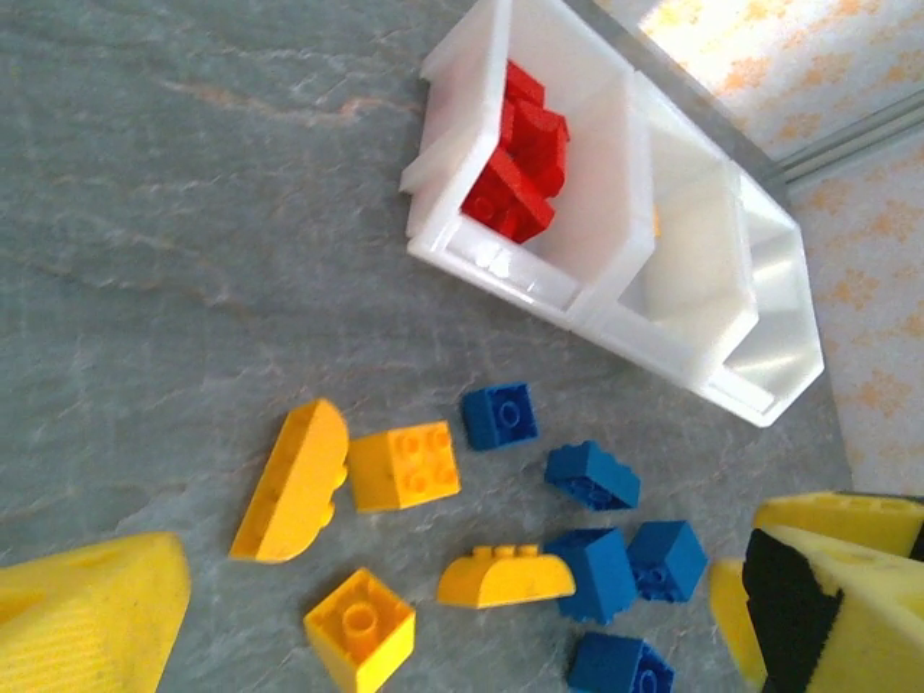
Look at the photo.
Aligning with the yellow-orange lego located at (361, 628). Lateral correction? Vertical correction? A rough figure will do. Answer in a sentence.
The gripper is lined up with the yellow-orange lego located at (361, 628) once it moves 4 centimeters left and 13 centimeters down.
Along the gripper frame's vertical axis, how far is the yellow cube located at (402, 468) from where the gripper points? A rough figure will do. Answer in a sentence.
The gripper's vertical error to the yellow cube located at (402, 468), expressed in its own frame, is 7 centimeters down.
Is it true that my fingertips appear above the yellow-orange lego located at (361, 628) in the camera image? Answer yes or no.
Yes.
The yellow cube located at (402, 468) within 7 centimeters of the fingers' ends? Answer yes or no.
No.
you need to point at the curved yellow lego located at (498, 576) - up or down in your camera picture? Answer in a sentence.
For the jaws to point directly at the curved yellow lego located at (498, 576), the camera frame direction is down.
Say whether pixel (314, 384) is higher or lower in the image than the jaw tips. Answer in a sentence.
Pixel (314, 384) is higher in the image.
